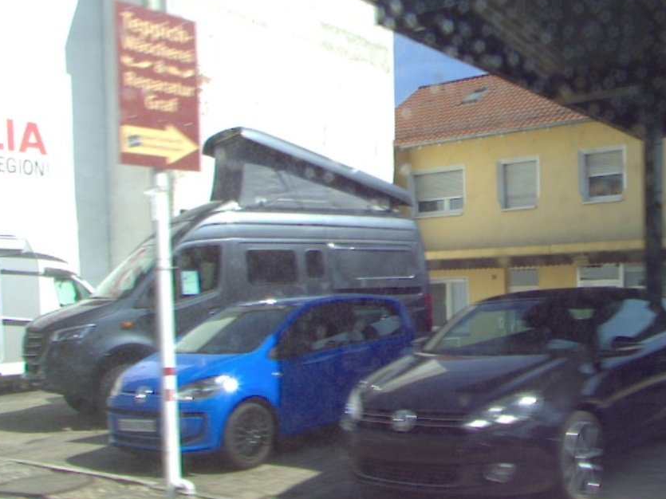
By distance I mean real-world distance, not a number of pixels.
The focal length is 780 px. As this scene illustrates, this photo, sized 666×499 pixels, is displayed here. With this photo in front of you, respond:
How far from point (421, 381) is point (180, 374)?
2.87 metres

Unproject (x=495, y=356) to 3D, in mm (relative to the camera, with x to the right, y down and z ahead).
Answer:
(1206, 757, 5663)

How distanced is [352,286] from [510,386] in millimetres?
7029

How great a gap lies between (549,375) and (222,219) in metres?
6.65

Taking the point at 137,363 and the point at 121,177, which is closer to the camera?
the point at 121,177

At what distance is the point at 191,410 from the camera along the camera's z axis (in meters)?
7.25

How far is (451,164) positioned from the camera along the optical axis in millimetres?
22650

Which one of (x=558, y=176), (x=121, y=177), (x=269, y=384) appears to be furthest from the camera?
(x=558, y=176)

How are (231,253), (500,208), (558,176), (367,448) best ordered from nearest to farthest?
1. (367,448)
2. (231,253)
3. (558,176)
4. (500,208)

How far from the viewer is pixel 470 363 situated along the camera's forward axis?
550 centimetres

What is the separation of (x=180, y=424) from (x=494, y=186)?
16261 millimetres

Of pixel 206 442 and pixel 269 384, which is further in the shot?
pixel 269 384

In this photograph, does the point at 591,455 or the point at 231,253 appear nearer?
the point at 591,455

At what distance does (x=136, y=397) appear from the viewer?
7337 mm

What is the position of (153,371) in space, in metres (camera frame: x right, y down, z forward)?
(-1.62, 1.08, 7.36)

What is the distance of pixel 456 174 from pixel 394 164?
2275 mm

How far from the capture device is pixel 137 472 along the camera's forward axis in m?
7.16

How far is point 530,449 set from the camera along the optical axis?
225 inches

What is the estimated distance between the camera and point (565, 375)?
6120mm

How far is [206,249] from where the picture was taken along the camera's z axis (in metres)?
11.4

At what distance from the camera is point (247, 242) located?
463 inches

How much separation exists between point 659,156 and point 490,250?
4823 mm

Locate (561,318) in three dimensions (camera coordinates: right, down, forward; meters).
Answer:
(1.95, 0.56, 6.50)
